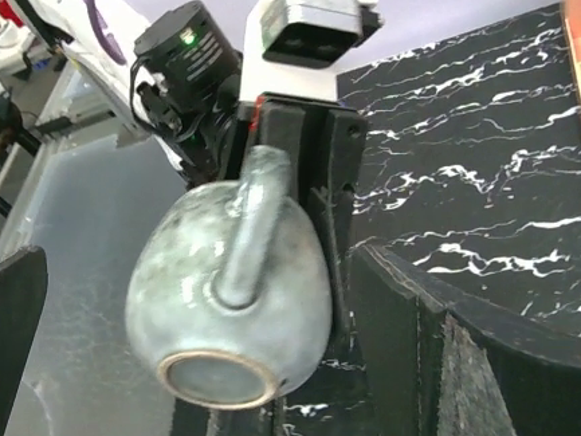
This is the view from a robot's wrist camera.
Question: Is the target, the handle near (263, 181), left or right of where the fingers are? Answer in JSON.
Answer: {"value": "right"}

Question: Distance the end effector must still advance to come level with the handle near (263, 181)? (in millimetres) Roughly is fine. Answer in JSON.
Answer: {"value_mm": 48}

